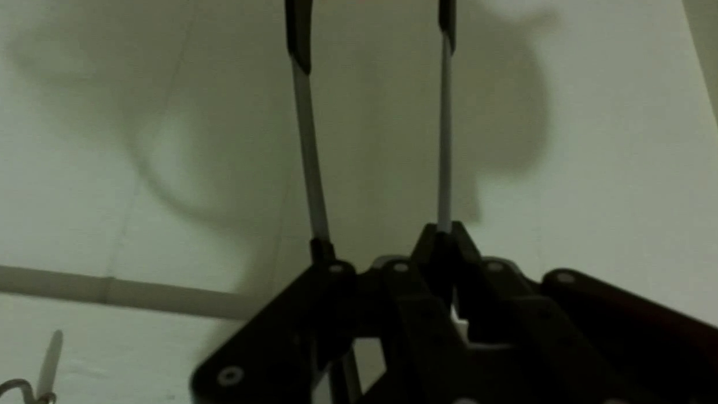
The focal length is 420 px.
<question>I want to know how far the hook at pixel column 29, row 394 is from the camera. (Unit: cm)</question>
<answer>18.1</answer>
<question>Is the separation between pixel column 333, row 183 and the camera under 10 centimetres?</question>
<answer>no</answer>
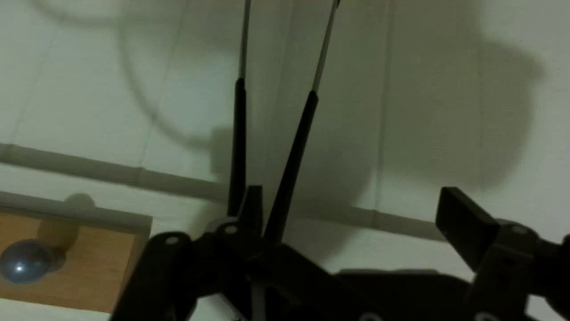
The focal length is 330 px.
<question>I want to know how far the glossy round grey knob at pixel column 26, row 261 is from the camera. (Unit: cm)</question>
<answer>14.3</answer>
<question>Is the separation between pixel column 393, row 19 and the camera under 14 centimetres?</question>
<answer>no</answer>
